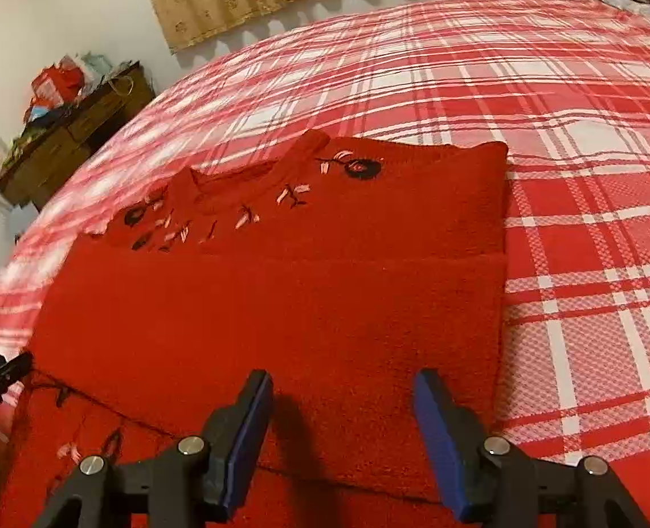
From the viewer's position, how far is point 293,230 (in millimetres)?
210

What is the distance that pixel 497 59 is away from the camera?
12.88 inches

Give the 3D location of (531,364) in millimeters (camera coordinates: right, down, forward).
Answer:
(81, 39, 116)

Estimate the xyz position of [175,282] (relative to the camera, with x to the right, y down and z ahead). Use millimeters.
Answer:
(-94, 10, 206)

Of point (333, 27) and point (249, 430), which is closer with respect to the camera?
point (249, 430)

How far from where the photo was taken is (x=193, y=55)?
190.6 centimetres

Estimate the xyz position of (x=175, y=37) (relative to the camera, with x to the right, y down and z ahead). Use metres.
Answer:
(-0.968, -1.458, 1.744)

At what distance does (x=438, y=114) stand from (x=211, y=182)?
20.9 centimetres

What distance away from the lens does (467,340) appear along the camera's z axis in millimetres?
120

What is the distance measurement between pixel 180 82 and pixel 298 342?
1241 millimetres

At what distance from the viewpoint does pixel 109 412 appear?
165mm

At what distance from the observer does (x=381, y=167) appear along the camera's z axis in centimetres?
22.4

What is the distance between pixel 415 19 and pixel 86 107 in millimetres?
1890

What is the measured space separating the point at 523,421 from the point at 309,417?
81 millimetres

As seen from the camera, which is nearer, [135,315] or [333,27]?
[135,315]

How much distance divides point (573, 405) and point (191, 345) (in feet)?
0.575

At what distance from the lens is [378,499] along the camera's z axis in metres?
0.096

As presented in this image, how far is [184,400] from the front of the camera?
14.6cm

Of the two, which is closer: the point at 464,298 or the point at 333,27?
the point at 464,298

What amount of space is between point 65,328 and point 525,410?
0.303m

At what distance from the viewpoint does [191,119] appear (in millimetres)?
540

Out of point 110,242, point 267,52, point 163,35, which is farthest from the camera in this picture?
point 163,35

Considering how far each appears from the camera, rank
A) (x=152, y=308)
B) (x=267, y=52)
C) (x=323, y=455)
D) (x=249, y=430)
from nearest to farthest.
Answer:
(x=249, y=430) → (x=323, y=455) → (x=152, y=308) → (x=267, y=52)
